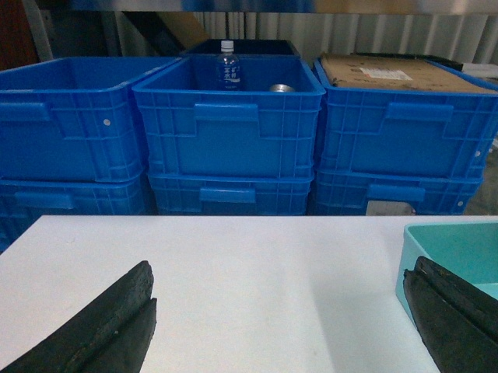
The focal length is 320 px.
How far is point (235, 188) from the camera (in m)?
0.59
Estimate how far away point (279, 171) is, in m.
0.57
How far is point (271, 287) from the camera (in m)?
0.42
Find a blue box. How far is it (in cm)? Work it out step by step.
Location: (250, 132)
Edges: (143, 115), (316, 118)
Span in pixels = sqrt((316 - 143)^2 + (118 - 115)^2) = 173 px
Actual span ≈ 29.1 cm
Distance = focal length * actual span / span in pixels = 320 * 29.1 / 173 = 53.8 cm
